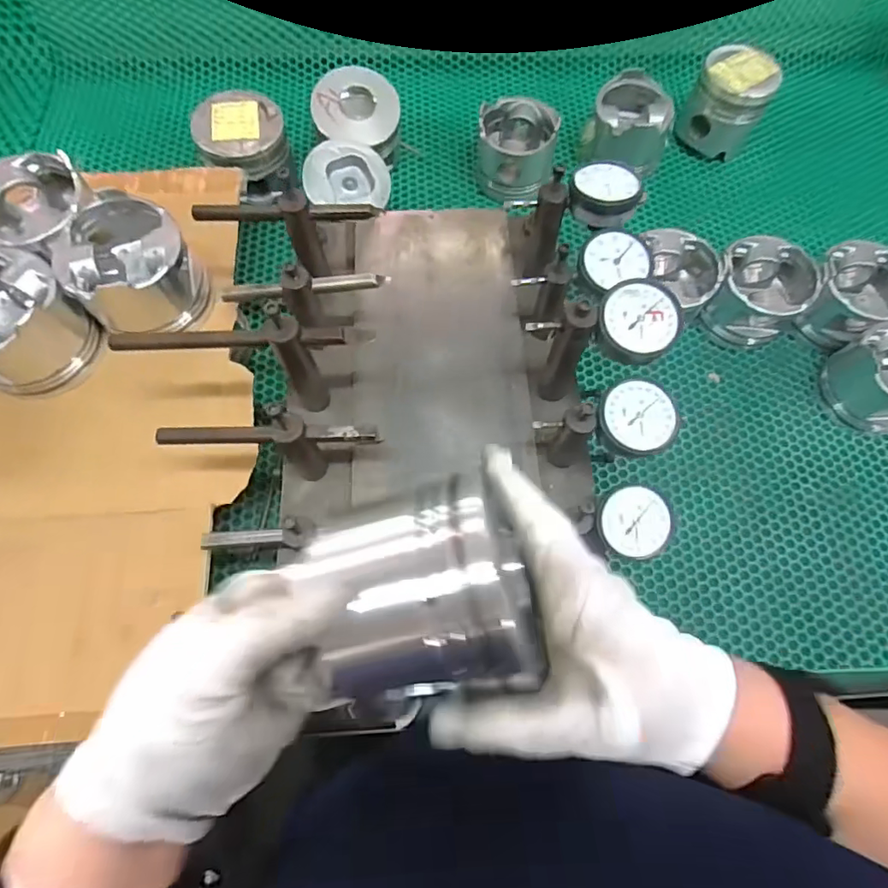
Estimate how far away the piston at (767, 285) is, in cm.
61.0
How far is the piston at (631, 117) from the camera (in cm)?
68.4
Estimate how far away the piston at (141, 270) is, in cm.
48.0
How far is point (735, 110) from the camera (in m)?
0.650
